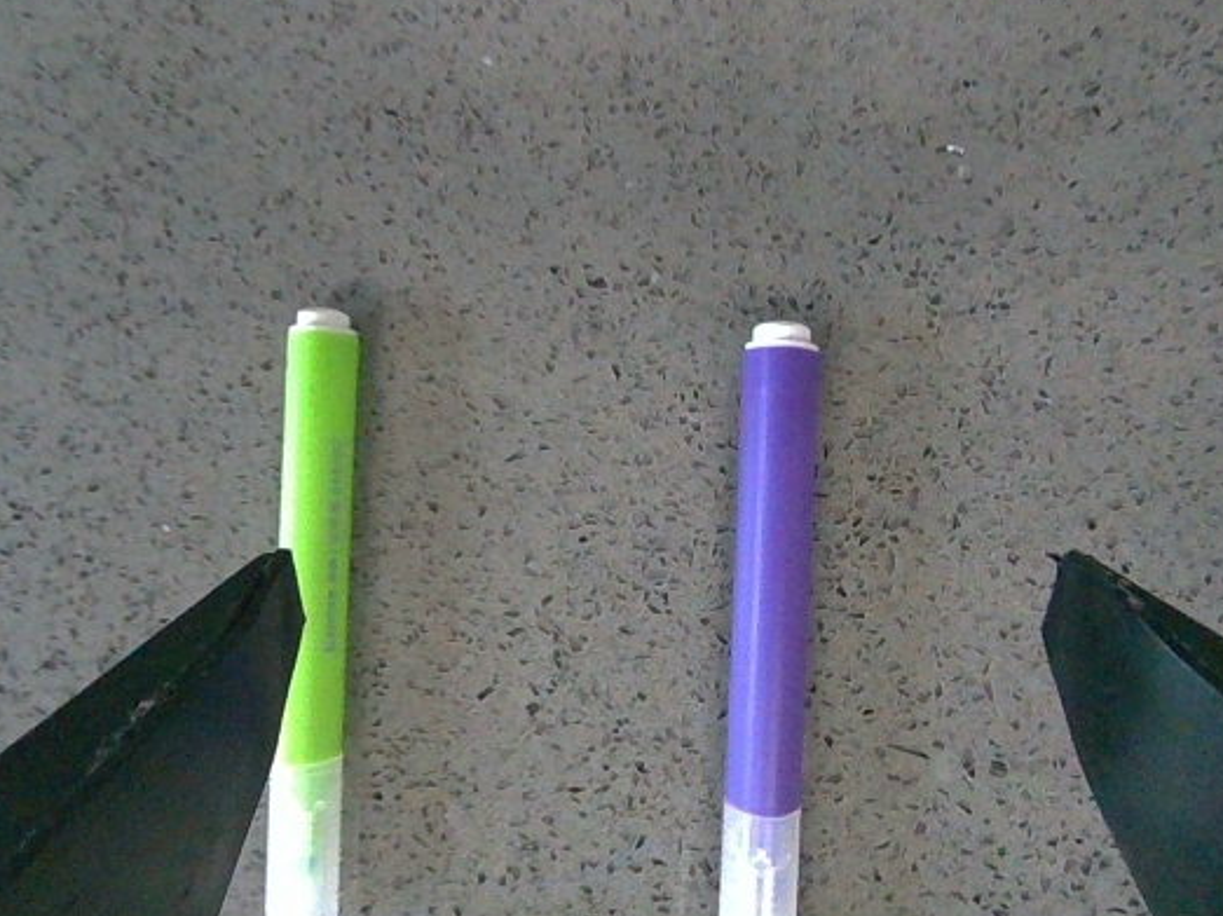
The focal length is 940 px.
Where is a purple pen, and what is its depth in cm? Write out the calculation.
Position in the image: (779, 385)
Edges: (731, 630), (808, 633)
Span in the image = √((808 − 731)² + (633 − 630)²) = 77 px
Real span ≈ 1.5 cm
Distance = focal length × real span / span in the image = 940 × 1.5 / 77 = 18.3 cm
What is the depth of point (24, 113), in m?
0.24
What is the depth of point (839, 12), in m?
0.20
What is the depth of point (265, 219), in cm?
22.1
